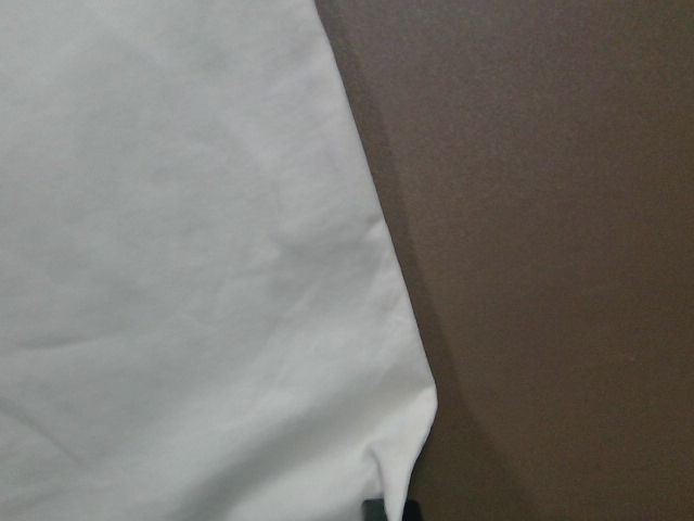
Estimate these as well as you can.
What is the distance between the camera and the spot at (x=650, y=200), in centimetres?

About 15.8 cm.

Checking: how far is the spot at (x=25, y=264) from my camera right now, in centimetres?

About 16.9 cm.

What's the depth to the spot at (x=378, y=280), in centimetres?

About 16.2 cm.

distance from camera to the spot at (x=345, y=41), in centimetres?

About 16.5 cm.

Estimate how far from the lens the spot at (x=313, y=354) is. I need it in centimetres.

About 16.2 cm.

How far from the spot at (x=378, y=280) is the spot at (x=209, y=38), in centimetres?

About 9.8 cm.

